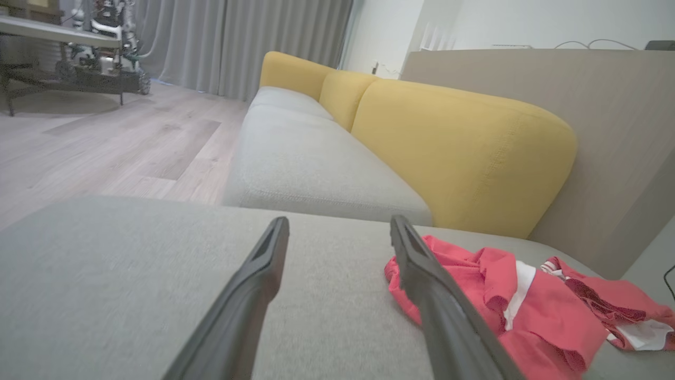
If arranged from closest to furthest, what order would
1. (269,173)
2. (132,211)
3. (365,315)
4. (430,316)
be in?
(430,316), (365,315), (132,211), (269,173)

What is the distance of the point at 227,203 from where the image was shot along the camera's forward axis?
1.964ft

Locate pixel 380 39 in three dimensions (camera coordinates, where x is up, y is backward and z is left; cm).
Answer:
(139.0, -218.8, -36.3)

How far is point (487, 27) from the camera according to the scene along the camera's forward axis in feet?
4.376

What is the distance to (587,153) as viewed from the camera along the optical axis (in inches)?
27.40

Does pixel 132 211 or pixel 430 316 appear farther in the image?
pixel 132 211

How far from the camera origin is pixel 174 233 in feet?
1.022

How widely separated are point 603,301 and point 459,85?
1.134 meters

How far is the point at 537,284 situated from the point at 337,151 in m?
0.683

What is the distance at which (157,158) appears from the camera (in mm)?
1288

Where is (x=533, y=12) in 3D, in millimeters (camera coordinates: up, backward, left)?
(831, -1082, -857)

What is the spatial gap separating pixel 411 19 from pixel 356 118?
2.708 ft

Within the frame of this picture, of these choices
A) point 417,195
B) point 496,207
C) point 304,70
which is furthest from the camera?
point 304,70

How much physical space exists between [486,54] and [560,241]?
0.835 metres

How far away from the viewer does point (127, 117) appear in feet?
5.542

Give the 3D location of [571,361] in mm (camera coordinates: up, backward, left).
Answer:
(-147, -226, -215)

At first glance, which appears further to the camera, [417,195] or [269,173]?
[417,195]

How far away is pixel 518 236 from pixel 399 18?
185.2 cm

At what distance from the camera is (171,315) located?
21.7 cm

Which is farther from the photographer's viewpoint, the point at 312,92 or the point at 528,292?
the point at 312,92

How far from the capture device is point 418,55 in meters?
1.607

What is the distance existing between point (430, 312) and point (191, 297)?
9.44 inches

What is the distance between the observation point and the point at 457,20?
5.167 ft
